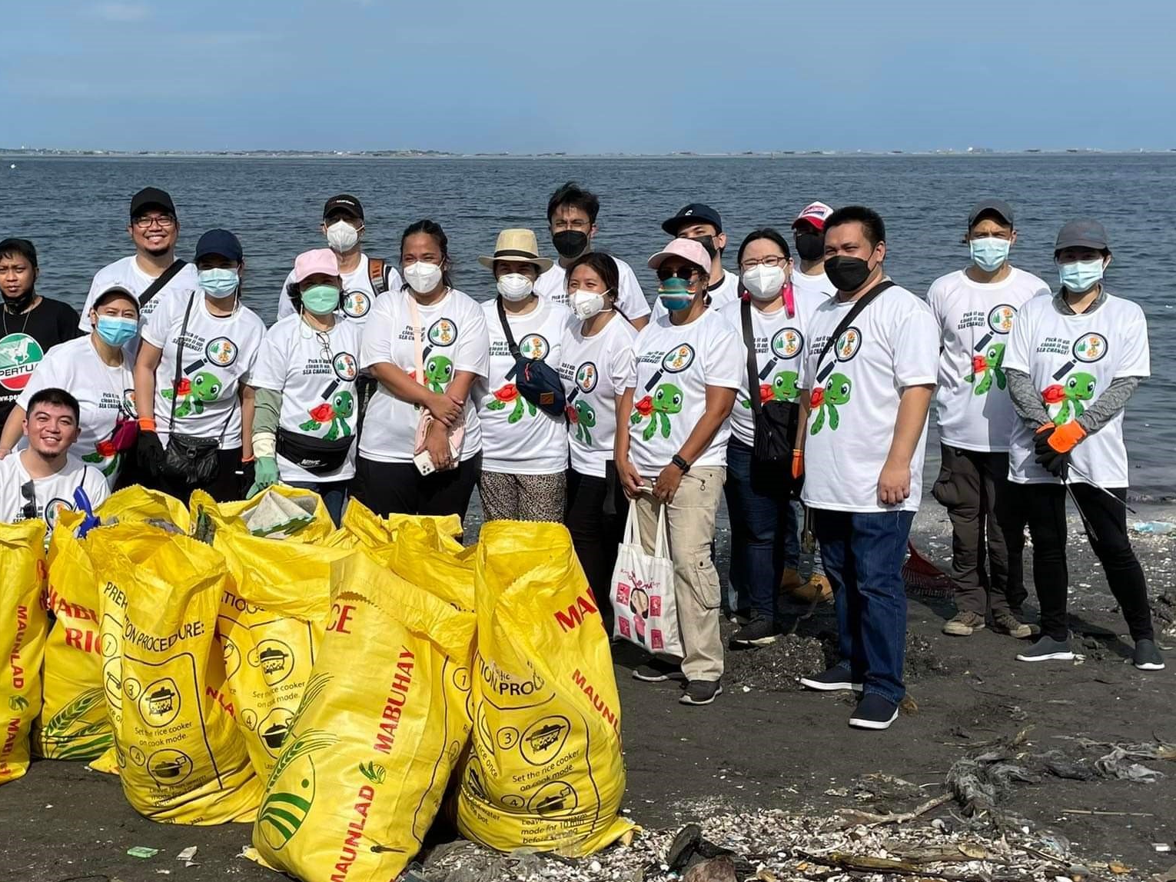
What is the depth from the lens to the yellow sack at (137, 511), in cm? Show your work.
Opposite edges: (95, 513), (190, 525)
Real size across the line of sight ≈ 32.5 cm
Size in pixels = √((190 − 95)² + (525 − 513)²) = 96 px
Focal length ≈ 1420 px
Depth = focal length × real size / size in pixels = 1420 × 32.5 / 96 = 480.7 cm
